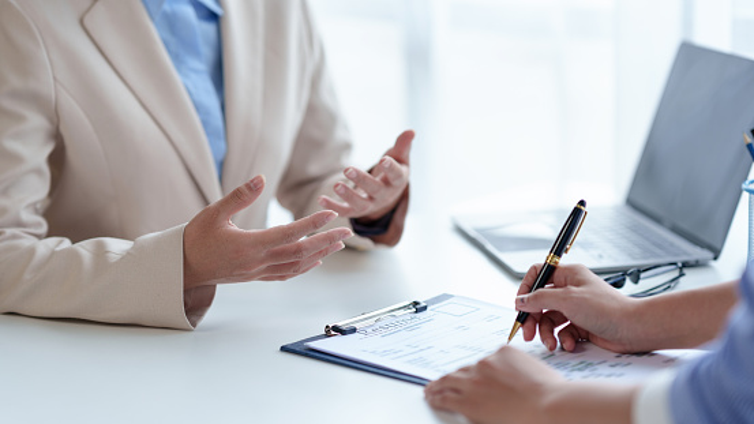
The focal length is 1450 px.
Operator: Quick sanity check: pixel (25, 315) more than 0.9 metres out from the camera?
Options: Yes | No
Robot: Yes
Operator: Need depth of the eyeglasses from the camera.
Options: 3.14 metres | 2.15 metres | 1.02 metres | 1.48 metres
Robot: 1.48 metres
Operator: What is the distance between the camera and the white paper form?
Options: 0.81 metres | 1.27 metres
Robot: 1.27 metres
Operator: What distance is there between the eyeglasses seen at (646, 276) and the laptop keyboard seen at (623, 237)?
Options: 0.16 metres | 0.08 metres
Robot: 0.16 metres
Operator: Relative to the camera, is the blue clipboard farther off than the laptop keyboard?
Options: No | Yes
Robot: No
